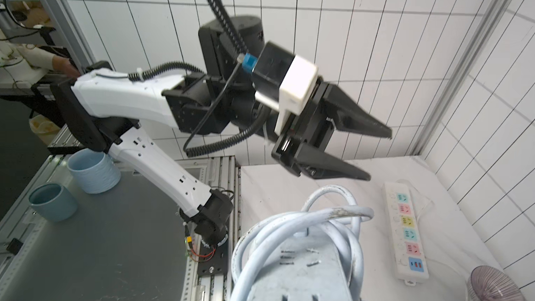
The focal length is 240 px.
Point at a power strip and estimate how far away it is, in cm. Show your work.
Position in the image: (404, 235)
Edge pixels: (396, 182), (413, 285)
Size in the image = sqrt((413 - 396)**2 + (285 - 182)**2) = 104 px
Actual size ~ 30.4 cm
Distance = focal length * actual size / size in the image = 240 * 30.4 / 104 = 70.2 cm
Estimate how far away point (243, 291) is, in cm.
9.5
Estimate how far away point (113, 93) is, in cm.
36.3
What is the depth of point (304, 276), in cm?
10.1
